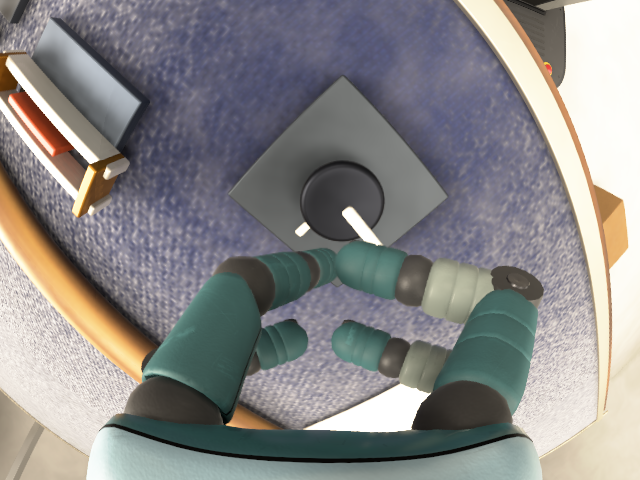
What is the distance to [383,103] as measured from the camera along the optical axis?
0.190 m

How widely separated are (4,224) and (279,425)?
477 millimetres

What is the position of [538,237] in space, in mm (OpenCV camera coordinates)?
(225, -3, 238)

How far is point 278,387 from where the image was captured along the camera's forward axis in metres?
0.342

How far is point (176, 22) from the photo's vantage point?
15.7 centimetres

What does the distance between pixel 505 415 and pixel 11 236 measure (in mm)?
400

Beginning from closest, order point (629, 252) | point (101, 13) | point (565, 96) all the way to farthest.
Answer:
point (101, 13)
point (565, 96)
point (629, 252)

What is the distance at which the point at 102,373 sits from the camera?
0.366 m

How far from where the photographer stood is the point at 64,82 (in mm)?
154

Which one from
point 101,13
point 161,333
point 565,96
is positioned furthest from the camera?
point 565,96

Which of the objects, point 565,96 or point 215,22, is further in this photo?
point 565,96

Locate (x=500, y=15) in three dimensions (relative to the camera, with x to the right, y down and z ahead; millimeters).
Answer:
(138, -172, 142)

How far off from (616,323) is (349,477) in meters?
3.073

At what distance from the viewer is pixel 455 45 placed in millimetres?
165

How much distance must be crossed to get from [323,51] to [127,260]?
0.878ft

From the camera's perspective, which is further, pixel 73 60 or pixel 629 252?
pixel 629 252

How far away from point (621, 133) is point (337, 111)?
5.786ft

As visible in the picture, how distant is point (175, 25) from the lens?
15.8 centimetres

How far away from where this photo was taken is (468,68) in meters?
0.173

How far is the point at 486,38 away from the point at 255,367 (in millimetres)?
257

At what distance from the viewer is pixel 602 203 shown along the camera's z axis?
34.96 inches

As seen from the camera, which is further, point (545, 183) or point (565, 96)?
point (565, 96)

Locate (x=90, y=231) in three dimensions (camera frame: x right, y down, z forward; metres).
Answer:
(-0.244, -0.009, 0.239)
